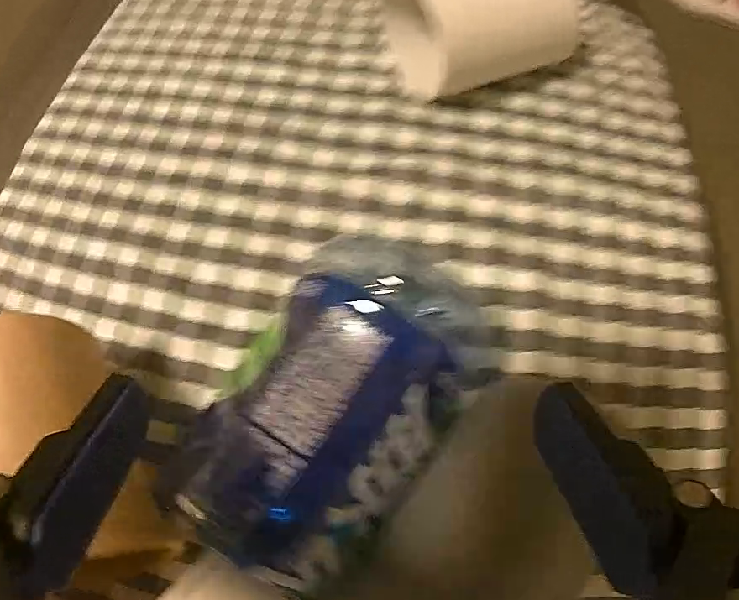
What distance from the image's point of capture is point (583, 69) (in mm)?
280

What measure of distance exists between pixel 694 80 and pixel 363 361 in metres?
0.69

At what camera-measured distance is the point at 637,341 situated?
0.21m

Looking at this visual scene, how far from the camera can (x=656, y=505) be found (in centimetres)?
7.0

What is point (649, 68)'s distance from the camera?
0.28m

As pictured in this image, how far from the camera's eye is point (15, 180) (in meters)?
0.24

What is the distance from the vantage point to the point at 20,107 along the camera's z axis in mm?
920

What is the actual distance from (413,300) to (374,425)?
3.8cm

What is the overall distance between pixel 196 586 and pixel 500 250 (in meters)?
0.18

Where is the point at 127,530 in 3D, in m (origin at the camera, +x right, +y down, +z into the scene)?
(-0.071, 0.072, 0.133)

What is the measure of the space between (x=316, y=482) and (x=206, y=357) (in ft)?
0.32

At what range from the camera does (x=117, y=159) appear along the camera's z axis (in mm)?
251

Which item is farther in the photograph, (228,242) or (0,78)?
(0,78)

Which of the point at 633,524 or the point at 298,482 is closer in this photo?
the point at 633,524

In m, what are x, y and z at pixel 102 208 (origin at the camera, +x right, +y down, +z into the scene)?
(-0.138, -0.044, 0.238)

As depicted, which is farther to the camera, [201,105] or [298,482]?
[201,105]

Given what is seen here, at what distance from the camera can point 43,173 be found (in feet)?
0.81
